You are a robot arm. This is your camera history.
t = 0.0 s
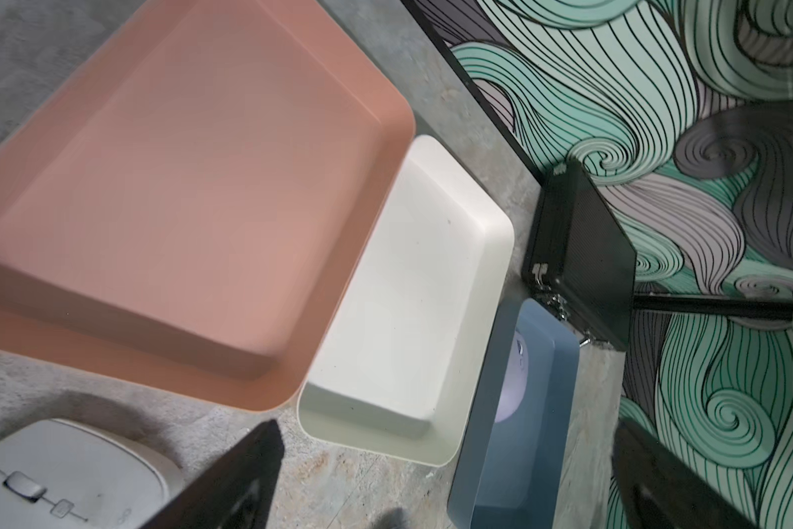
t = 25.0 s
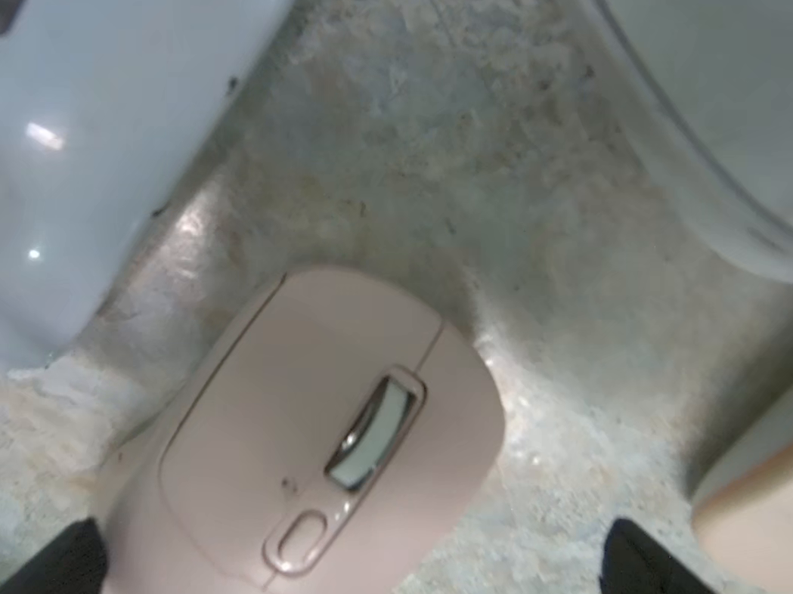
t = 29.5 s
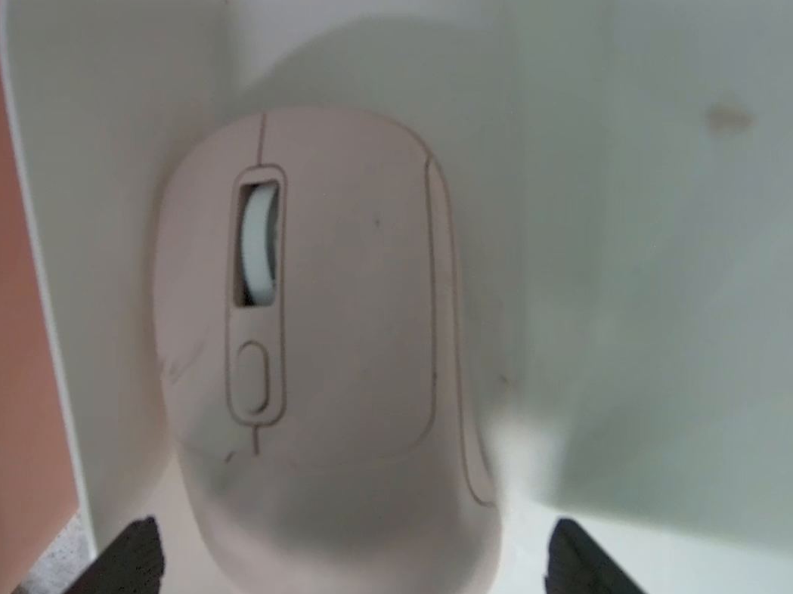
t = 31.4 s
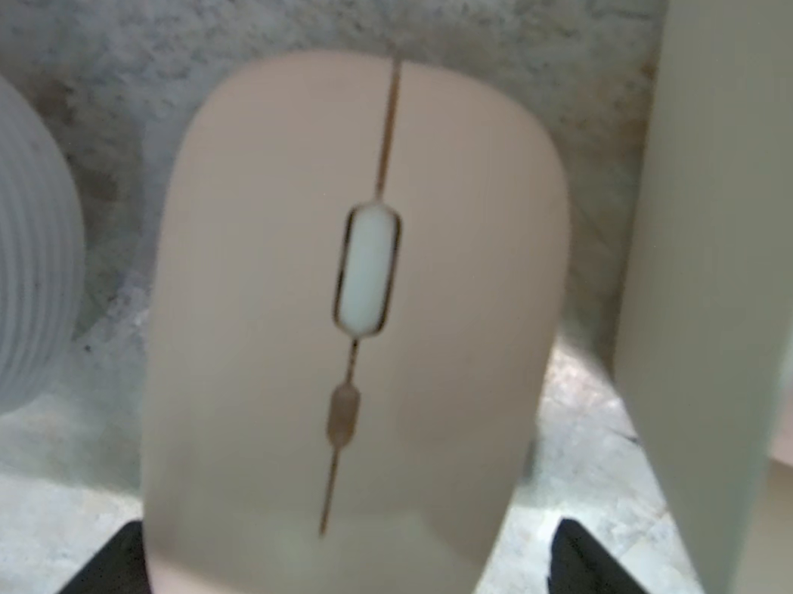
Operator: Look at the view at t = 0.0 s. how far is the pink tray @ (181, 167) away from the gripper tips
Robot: About 248 mm.
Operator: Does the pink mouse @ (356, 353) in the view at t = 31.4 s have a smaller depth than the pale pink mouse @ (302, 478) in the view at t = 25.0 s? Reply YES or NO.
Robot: YES.
